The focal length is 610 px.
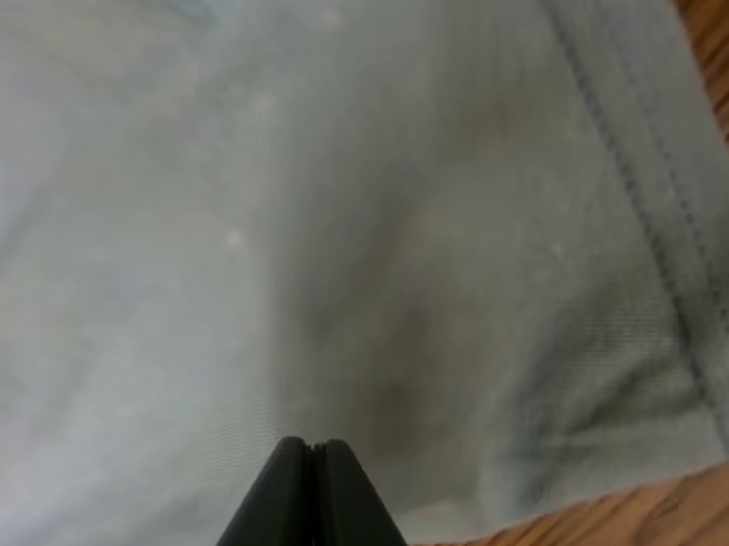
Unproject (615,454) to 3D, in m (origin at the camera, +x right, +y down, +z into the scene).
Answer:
(0.052, 0.038, 0.133)

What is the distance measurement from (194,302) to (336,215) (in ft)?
0.129

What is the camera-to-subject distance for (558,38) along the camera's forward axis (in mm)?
105

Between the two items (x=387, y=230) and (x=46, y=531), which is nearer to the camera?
(x=387, y=230)

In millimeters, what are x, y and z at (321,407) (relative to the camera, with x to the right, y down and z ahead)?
(-10, 31, 141)

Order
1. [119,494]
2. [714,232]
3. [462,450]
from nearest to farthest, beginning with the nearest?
[714,232] < [462,450] < [119,494]

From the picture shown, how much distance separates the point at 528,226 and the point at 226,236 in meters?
0.061

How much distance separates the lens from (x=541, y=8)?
103 millimetres

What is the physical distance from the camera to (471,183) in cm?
11.6

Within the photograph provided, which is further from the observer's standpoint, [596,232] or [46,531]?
[46,531]

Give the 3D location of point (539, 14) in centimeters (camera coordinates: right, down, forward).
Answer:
(2.9, -4.4, 10.4)

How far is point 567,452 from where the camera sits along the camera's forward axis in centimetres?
13.5

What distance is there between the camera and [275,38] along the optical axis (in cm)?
11.2

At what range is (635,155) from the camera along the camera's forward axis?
11.0 centimetres

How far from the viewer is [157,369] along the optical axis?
144 mm

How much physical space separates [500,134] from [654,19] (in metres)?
0.030

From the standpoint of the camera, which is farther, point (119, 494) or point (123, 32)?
point (119, 494)

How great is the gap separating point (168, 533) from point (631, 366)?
0.124 m

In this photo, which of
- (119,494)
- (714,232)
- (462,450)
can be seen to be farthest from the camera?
(119,494)

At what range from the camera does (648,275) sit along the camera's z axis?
0.118 m

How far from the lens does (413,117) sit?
11.3 cm

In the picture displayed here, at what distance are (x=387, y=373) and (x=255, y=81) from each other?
0.067 m

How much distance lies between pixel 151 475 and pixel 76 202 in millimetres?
74
